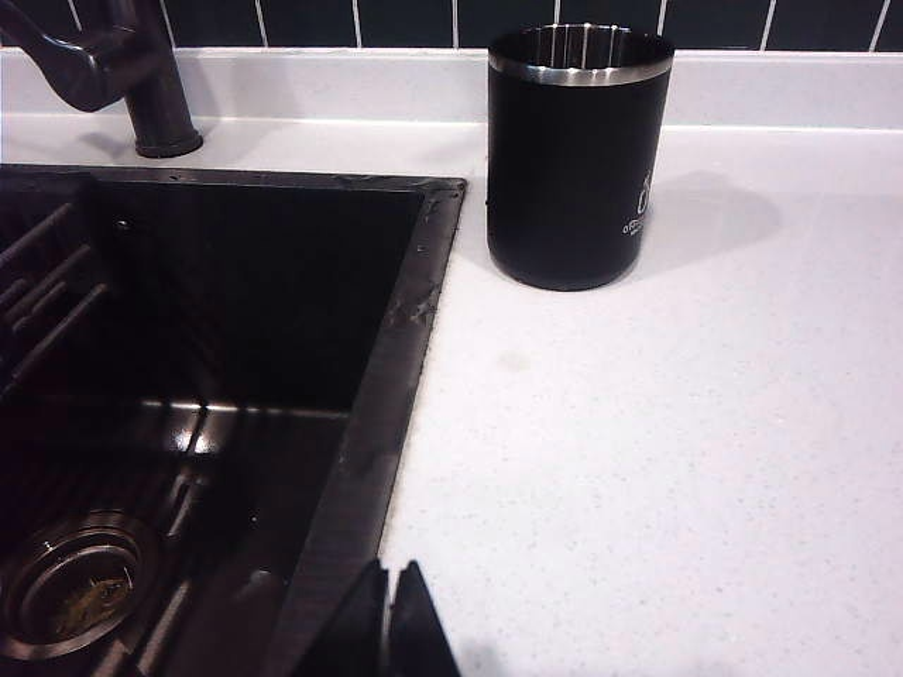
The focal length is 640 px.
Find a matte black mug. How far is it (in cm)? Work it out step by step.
Location: (579, 154)
Edge pixels: (489, 156), (655, 158)
Span in the image = √((655 - 489)² + (158 - 156)²) = 166 px
True span ≈ 8.0 cm
Depth = focal length × true span / span in the image = 640 × 8.0 / 166 = 30.8 cm
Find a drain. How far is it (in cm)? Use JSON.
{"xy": [71, 584], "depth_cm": 43.7}
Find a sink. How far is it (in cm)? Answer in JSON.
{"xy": [411, 340], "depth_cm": 29.7}
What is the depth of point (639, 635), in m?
0.19
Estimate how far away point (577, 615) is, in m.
0.20
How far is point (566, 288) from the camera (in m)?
0.33
